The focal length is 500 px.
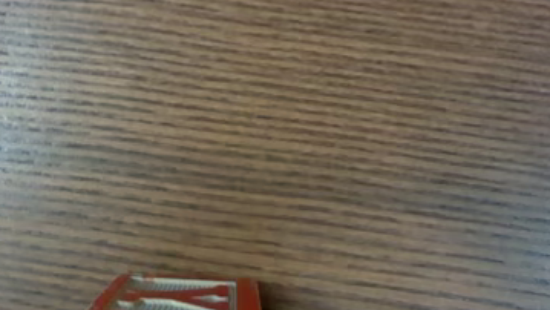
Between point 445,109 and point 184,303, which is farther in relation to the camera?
point 445,109

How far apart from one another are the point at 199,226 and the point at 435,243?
0.051m

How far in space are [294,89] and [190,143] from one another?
25 millimetres

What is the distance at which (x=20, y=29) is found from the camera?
0.342ft

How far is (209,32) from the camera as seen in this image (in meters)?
0.108

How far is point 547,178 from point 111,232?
3.71 inches

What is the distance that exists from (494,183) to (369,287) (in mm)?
34

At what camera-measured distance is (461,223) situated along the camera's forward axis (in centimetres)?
11.3

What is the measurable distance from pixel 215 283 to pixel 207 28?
0.179 ft

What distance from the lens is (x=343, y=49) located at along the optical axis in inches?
4.34

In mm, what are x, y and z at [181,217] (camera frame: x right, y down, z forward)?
(-21, 14, 108)

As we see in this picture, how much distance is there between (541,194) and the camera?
0.114 m

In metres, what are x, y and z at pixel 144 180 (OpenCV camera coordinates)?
(-0.029, 0.006, 0.107)

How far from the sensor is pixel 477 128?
113 mm

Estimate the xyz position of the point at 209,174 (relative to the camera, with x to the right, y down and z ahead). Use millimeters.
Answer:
(-15, 4, 108)

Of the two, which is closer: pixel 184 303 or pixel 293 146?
pixel 184 303

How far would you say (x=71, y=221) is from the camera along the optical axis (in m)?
0.106

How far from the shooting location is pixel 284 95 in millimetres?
109

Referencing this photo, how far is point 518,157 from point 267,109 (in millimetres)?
54

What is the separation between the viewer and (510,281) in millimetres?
114
